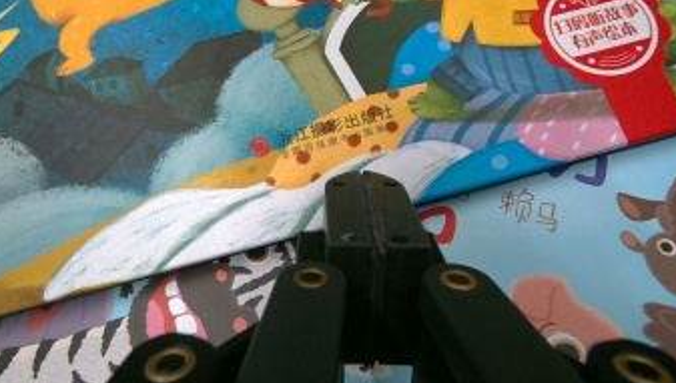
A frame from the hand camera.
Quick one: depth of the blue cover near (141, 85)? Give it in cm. Around 10.9cm.
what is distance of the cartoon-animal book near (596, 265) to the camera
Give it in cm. The camera is 10.8cm from the cartoon-animal book near (596, 265).
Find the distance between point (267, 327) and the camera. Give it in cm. I'd say 5.3cm.
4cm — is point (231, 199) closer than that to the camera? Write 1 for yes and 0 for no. 0
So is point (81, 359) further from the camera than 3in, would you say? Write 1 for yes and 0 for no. 1
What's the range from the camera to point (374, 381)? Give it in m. It's 0.098m away.
